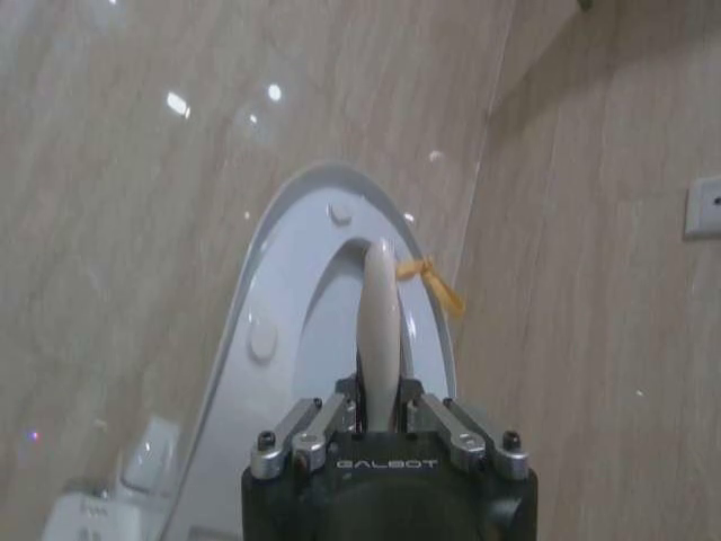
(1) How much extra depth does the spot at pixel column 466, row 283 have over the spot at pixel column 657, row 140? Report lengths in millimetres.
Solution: 300
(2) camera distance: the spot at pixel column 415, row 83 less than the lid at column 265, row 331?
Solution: no
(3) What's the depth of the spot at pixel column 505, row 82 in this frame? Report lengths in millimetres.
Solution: 1216
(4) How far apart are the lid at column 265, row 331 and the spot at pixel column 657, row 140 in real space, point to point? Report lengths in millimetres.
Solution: 866
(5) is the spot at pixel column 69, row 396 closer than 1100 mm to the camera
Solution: yes
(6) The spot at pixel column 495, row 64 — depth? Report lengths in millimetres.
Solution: 1260
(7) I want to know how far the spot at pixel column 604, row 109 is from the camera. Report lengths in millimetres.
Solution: 891
